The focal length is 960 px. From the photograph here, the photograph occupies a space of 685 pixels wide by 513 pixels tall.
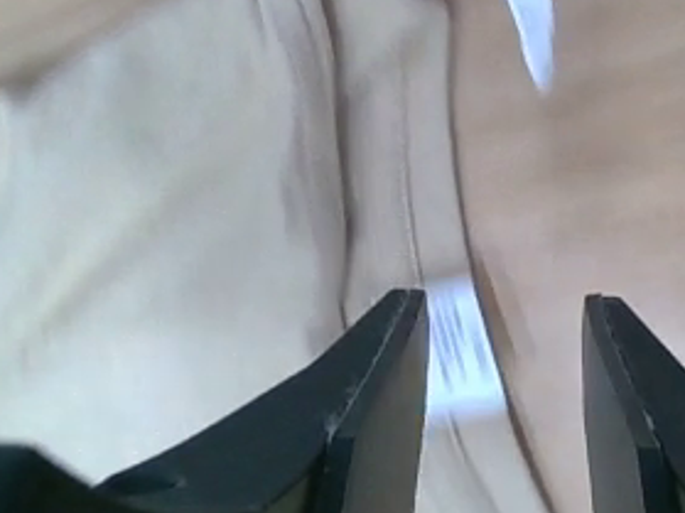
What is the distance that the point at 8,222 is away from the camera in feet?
0.963

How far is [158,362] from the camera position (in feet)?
0.938

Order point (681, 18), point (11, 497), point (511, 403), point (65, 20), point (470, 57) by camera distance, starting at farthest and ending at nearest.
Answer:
point (65, 20) > point (511, 403) > point (470, 57) > point (681, 18) > point (11, 497)

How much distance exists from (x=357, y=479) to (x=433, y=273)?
162mm

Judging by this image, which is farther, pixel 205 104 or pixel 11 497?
pixel 205 104

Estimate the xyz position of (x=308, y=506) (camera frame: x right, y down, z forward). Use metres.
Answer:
(-0.002, 0.018, 0.072)

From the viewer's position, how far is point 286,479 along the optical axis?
0.250 ft

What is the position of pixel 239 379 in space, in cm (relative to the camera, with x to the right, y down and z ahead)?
(-2.7, 3.4, 27.7)

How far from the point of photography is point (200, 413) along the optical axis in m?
0.285

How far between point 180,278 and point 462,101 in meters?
0.095

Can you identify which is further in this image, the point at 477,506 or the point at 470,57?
the point at 477,506

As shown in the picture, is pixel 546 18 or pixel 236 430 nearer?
pixel 236 430

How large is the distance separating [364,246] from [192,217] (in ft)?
0.162

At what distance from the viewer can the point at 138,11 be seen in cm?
26.0

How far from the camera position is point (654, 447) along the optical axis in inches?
3.25

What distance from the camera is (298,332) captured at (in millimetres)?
266

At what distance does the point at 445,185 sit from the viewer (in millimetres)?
239

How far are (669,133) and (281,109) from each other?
0.098 metres

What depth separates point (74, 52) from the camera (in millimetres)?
271

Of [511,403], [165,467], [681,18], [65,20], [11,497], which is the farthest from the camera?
[65,20]

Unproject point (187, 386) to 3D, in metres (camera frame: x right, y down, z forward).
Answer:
(-0.042, 0.036, 0.284)

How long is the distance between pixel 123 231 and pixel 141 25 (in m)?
0.057

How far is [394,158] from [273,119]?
0.110 ft
